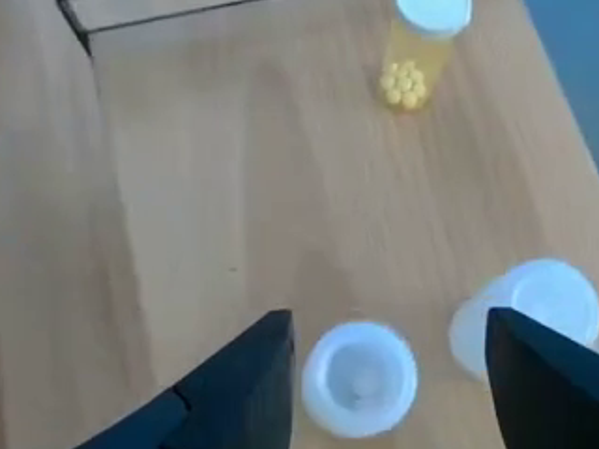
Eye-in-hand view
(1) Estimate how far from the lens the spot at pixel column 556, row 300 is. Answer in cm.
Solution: 17.3 centimetres
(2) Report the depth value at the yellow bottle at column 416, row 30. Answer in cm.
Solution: 20.5 centimetres
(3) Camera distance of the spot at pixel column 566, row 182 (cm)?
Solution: 24.7 centimetres
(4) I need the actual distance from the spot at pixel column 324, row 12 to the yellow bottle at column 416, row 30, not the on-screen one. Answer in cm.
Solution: 7.5 centimetres
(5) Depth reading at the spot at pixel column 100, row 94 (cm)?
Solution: 26.1 centimetres
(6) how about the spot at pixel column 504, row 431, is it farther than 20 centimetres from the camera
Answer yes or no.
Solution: no
